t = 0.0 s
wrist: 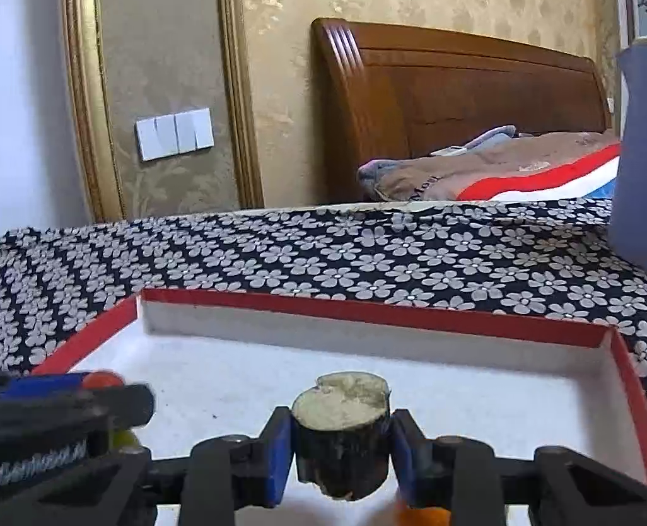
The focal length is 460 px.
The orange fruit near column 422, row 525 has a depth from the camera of 13.5 cm.
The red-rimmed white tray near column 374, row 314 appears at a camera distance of 27.8 cm.
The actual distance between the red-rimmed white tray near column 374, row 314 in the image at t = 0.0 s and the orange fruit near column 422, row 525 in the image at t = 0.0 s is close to 15.4 cm.
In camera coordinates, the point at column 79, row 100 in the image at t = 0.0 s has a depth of 84.0 cm.
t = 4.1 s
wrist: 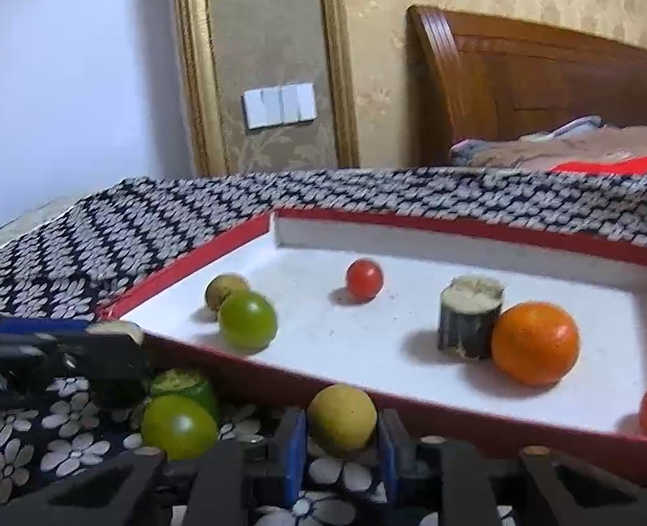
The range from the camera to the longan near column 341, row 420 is 13.2 cm.
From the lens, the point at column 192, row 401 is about 19.4 cm away.
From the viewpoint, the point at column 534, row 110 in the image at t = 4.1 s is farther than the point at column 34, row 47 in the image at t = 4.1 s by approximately 50.2 cm.
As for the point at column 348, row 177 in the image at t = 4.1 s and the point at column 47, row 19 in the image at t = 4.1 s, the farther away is the point at column 47, row 19 in the image at t = 4.1 s.
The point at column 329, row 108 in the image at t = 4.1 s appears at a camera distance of 115.3 cm.
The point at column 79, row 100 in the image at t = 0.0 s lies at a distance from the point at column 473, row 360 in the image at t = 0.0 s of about 92.0 cm.
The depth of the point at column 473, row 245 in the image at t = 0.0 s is 46.2 cm.
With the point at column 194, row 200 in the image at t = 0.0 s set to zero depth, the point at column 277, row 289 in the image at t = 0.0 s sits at -66.8 cm.
